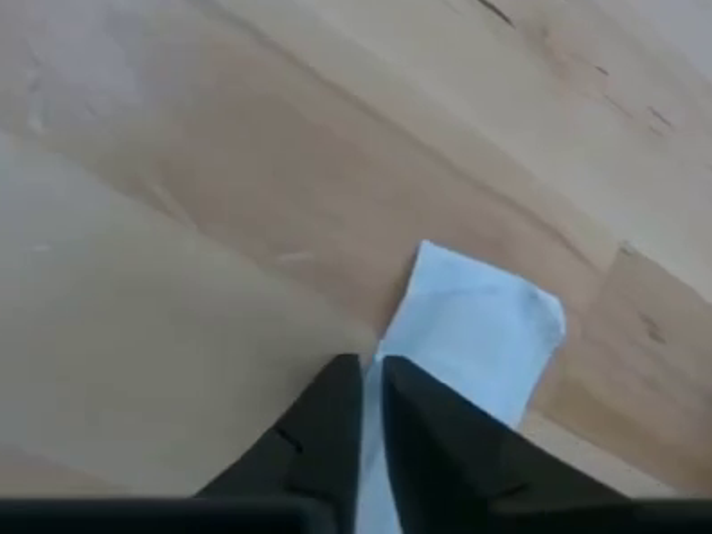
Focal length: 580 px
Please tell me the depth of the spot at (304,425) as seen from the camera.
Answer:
7.5 centimeters.
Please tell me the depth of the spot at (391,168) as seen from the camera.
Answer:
9.2 centimeters.
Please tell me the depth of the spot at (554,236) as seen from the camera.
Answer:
10.6 centimeters.
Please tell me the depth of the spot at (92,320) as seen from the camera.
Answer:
7.4 centimeters.
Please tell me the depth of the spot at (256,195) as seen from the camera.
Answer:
8.3 centimeters.
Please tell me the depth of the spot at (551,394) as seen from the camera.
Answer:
10.9 centimeters.
